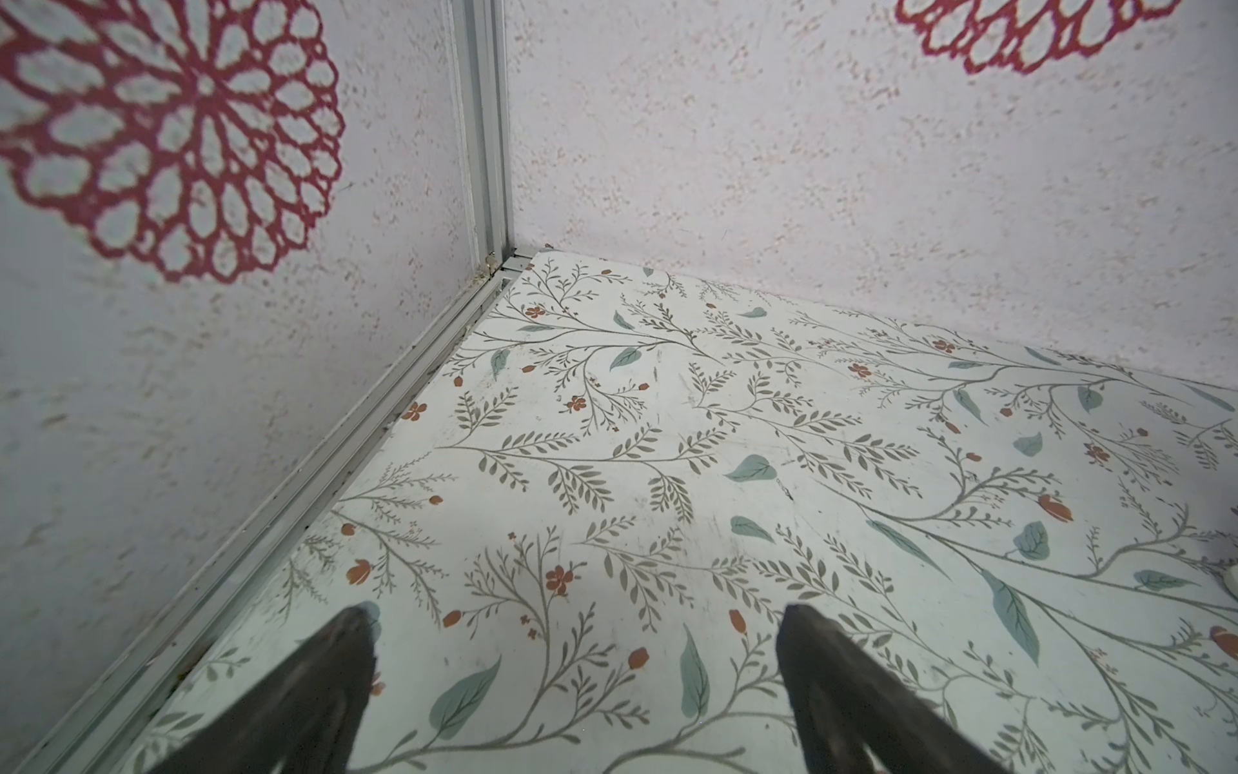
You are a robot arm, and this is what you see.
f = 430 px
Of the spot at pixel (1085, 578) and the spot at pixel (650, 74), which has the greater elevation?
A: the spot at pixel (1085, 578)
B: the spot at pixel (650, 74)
B: the spot at pixel (650, 74)
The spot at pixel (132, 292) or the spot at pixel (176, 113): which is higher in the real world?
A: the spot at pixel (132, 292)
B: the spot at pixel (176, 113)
B: the spot at pixel (176, 113)
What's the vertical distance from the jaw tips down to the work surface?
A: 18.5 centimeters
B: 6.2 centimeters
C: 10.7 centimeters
C: 10.7 centimeters
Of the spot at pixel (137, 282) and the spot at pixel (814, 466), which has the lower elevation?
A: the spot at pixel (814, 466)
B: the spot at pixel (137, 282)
A: the spot at pixel (814, 466)
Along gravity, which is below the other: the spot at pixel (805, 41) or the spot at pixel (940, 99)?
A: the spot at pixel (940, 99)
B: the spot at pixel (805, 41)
A: the spot at pixel (940, 99)
